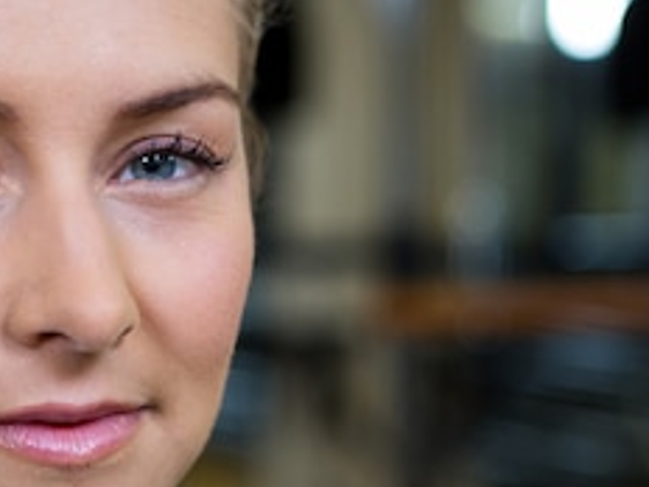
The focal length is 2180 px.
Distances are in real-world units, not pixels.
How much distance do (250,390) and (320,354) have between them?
221 centimetres

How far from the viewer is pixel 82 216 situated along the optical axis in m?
0.76

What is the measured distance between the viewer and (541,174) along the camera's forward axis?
7.41 m

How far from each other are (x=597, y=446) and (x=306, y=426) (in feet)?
3.50

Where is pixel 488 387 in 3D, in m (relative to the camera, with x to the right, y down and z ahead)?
(0.32, 0.28, 4.29)

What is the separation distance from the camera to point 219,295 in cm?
81

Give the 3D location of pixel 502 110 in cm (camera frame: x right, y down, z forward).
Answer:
(60, -45, 740)

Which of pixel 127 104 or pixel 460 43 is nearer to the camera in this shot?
pixel 127 104

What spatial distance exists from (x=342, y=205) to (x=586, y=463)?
3.17 feet

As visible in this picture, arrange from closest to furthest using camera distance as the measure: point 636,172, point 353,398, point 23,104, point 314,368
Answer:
point 23,104, point 314,368, point 353,398, point 636,172

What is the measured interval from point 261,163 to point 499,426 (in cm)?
500

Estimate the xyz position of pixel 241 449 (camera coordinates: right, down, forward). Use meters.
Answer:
(-0.24, 0.60, 6.39)

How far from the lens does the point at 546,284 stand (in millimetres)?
2526

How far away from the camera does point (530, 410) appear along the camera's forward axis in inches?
242

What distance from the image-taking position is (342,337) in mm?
4625

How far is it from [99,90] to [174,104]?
38mm

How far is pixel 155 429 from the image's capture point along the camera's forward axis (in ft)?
2.60

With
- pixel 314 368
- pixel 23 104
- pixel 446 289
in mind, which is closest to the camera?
pixel 23 104

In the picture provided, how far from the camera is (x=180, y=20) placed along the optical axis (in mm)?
805

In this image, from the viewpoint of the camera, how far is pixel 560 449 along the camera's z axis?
5923mm

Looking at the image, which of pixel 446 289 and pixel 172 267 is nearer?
pixel 172 267

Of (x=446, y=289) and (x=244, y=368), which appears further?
(x=244, y=368)

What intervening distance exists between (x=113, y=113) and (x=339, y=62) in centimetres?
511
